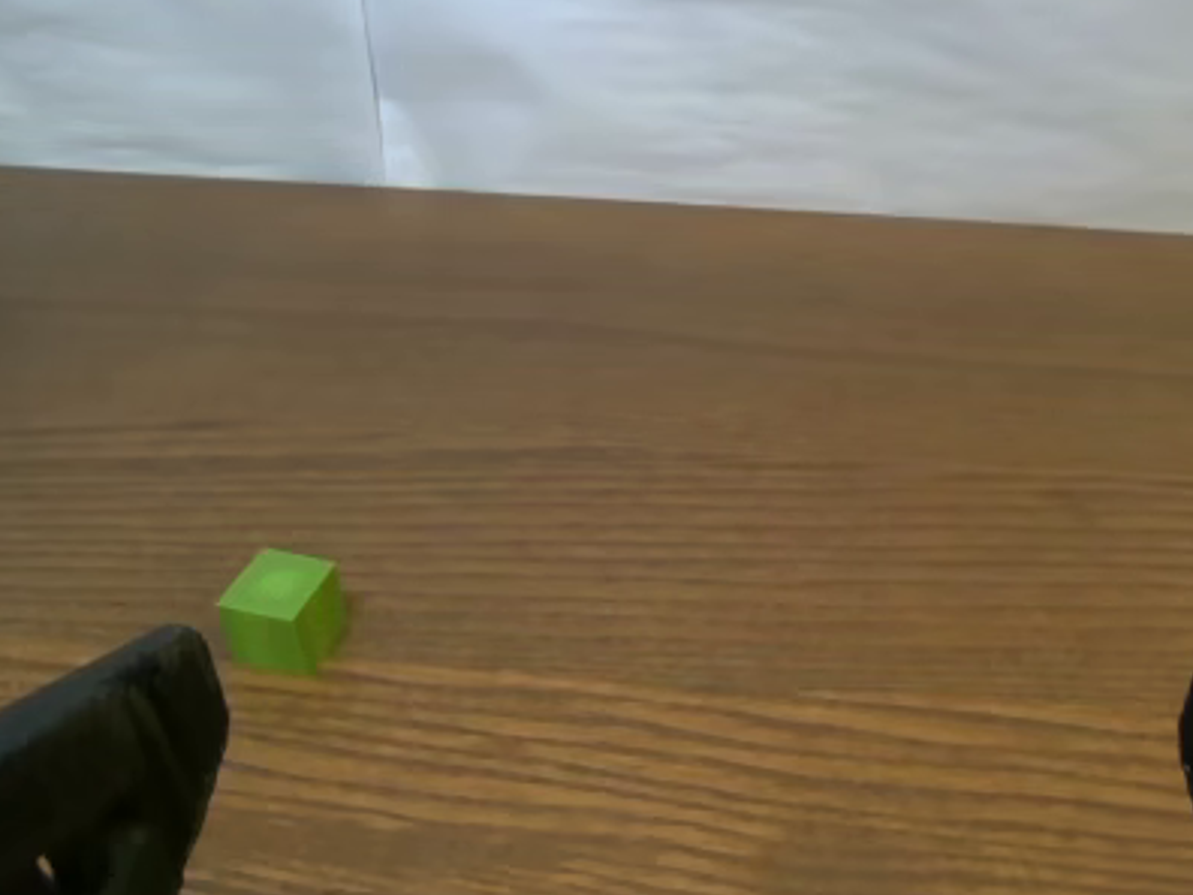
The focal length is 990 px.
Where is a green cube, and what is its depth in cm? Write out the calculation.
Location: (284, 610)
Edge pixels: (222, 598), (346, 625)
Size in the image = sqrt((346 - 222)^2 + (625 - 598)^2) = 127 px
True size: about 3.9 cm
Depth = focal length * true size / size in the image = 990 * 3.9 / 127 = 30.4 cm
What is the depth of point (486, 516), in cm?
37.6
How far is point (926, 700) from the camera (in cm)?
31.2
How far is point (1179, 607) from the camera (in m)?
0.352
